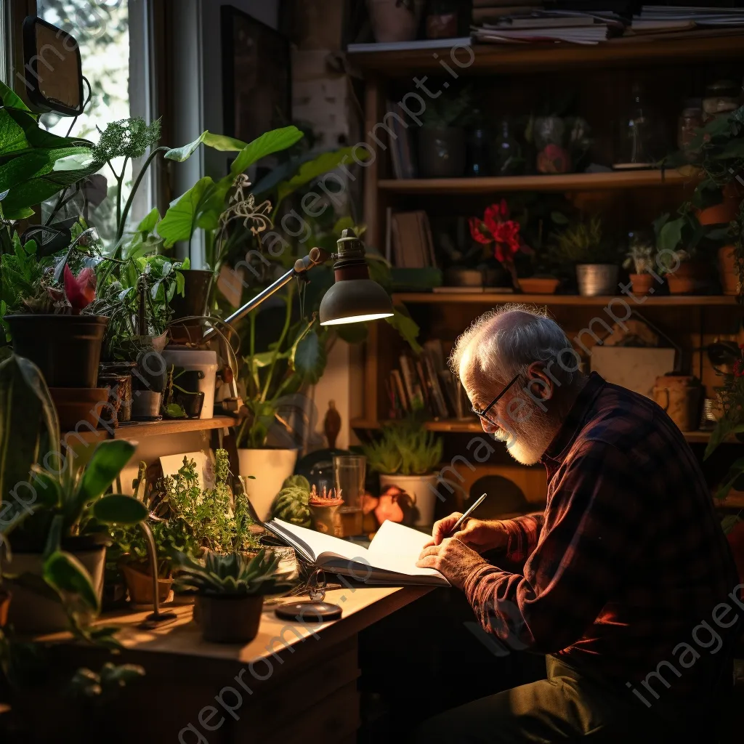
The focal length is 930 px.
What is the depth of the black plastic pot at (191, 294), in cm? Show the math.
Opposite edges: (194, 269), (185, 317)
Real span ≈ 11.7 cm
Apparent span = √((194 − 185)² + (317 − 269)²) = 49 px
Distance from the camera = focal length × real span / apparent span = 930 × 11.7 / 49 = 222.1 cm
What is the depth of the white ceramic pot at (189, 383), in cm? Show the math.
Opposite edges: (200, 350), (201, 419)
Real span ≈ 16.1 cm
Apparent span = √((201 − 200)² + (419 − 350)²) = 69 px
Distance from the camera = focal length × real span / apparent span = 930 × 16.1 / 69 = 217.0 cm
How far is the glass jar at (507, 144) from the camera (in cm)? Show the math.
Opposite edges: (507, 120), (507, 176)
Real span ≈ 19.2 cm
Apparent span = 176 − 120 = 56 px
Distance from the camera = focal length × real span / apparent span = 930 × 19.2 / 56 = 318.9 cm
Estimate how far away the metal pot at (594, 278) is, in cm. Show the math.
Opposite edges: (576, 279), (617, 279)
Real span ≈ 13.7 cm
Apparent span = 617 − 576 = 41 px
Distance from the camera = focal length × real span / apparent span = 930 × 13.7 / 41 = 310.8 cm
